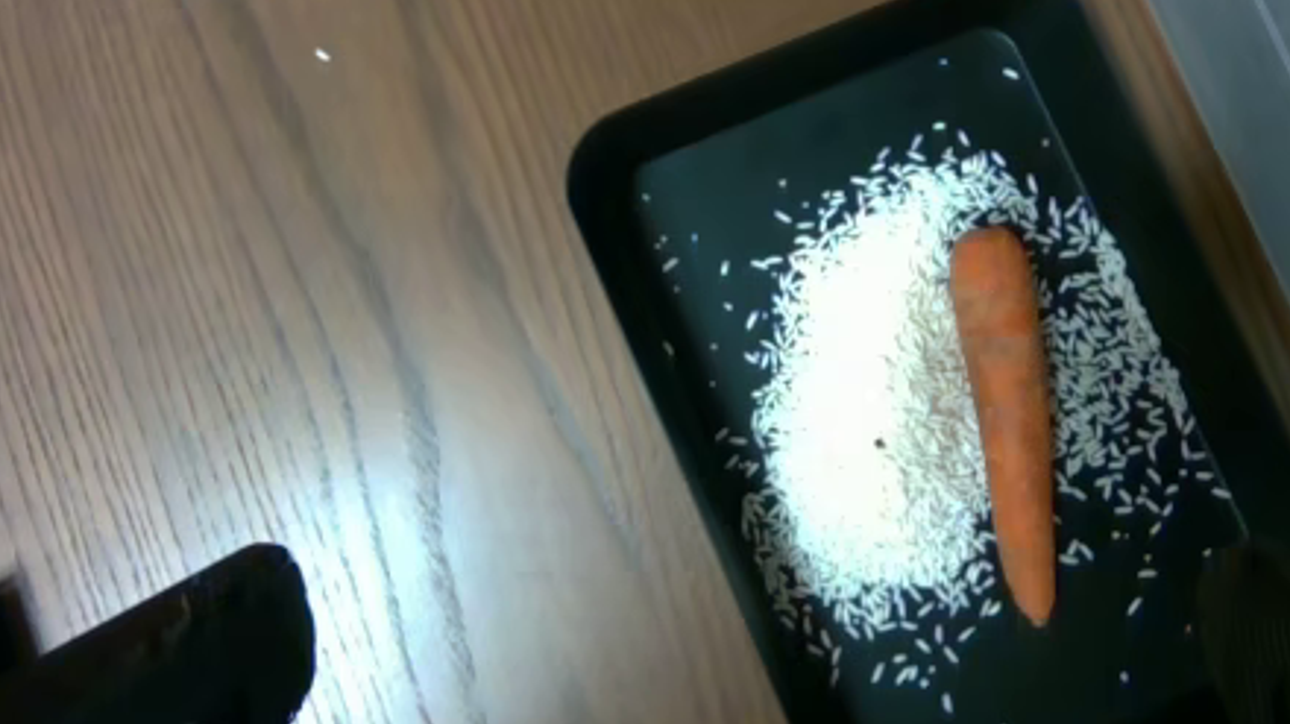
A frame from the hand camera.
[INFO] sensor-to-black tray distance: 14 inches
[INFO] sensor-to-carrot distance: 13 inches
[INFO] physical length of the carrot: 5 inches
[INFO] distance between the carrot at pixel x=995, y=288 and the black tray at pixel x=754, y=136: 4 inches
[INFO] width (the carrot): 1 inch
